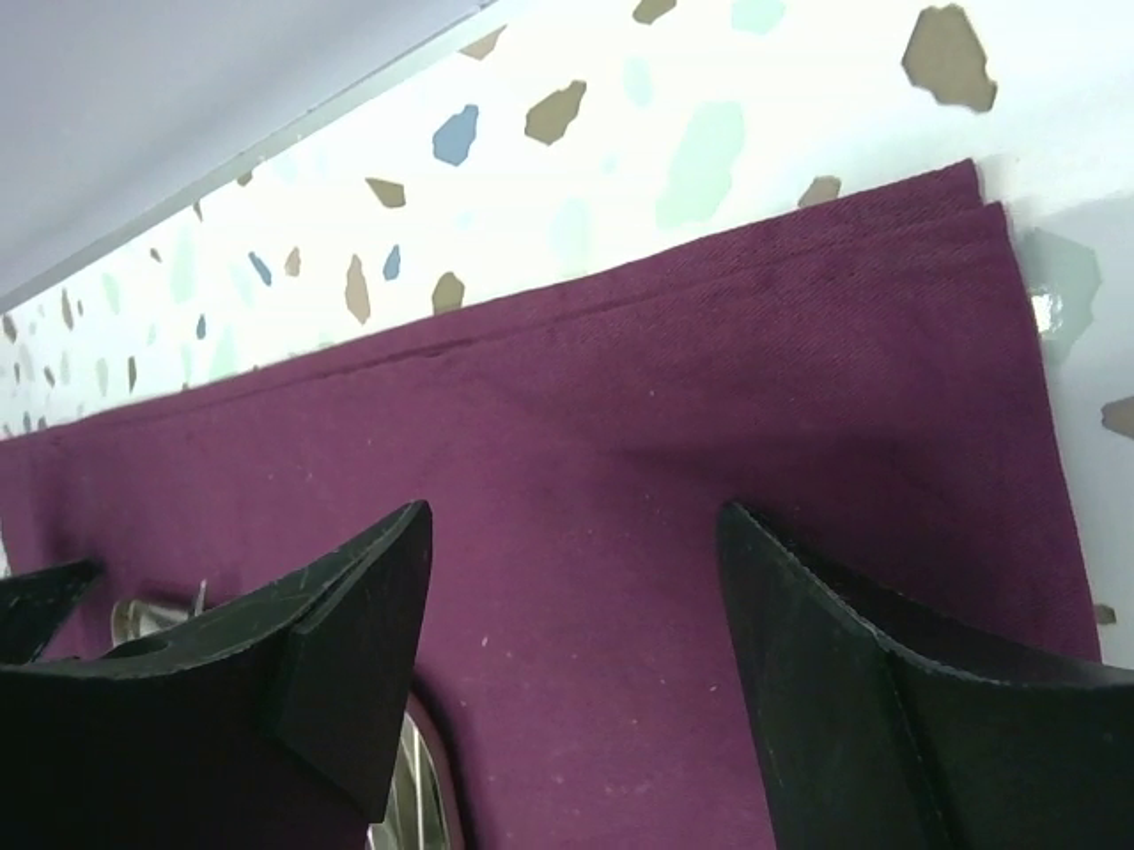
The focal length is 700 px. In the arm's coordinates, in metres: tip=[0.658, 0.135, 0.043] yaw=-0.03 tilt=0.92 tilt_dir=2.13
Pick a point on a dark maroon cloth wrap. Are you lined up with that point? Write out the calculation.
Dark maroon cloth wrap: pixel (824, 363)
Where the gripper would land if lowered straight down: (618, 503)
Offset right in the image: about 0.047 m
Offset up in the image: about 0.033 m
Image right, in the arm's axes = (cos(yaw), sin(yaw)) = (cos(-0.03), sin(-0.03)) = (1.000, -0.030)
Image up, in the arm's axes = (-sin(yaw), cos(yaw)) = (0.030, 1.000)
Move = offset right * image right + offset up * image up = 0.047 * (1.000, -0.030) + 0.033 * (0.030, 1.000) = (0.048, 0.032) m
Goal = tip + move = (0.658, 0.135) + (0.048, 0.032) = (0.706, 0.167) m
Distance to move = sqrt(0.048^2 + 0.032^2) = 0.058 m
Lined up (within 0.02 m)? 0.058 >= 0.02, so no
